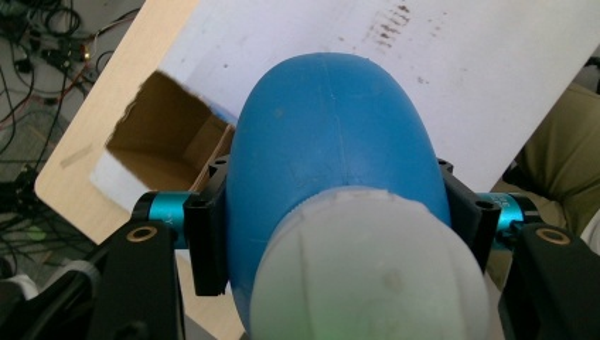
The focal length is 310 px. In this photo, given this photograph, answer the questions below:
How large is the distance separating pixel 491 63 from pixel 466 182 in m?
0.16

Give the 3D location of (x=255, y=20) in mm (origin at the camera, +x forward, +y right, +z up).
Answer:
(449, -64, 219)

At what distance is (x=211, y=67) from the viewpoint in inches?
18.00

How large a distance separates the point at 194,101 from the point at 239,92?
0.288 feet

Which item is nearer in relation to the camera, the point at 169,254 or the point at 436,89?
the point at 169,254

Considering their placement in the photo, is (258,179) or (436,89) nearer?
(258,179)

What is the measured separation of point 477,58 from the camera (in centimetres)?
41.2

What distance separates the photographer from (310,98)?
0.314 feet

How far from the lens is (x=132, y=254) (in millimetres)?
72

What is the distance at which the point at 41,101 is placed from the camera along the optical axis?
1.22 meters

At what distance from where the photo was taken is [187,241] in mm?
92

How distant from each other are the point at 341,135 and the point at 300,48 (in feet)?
1.27

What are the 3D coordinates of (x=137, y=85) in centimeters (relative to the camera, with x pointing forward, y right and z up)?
(48.3, -25.5, 13.2)

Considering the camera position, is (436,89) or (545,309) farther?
(436,89)

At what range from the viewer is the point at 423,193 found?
9.0cm

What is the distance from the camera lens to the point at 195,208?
8.8 centimetres

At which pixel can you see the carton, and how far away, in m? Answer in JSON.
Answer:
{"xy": [166, 133], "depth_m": 0.370}

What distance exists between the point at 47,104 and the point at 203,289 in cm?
151.9
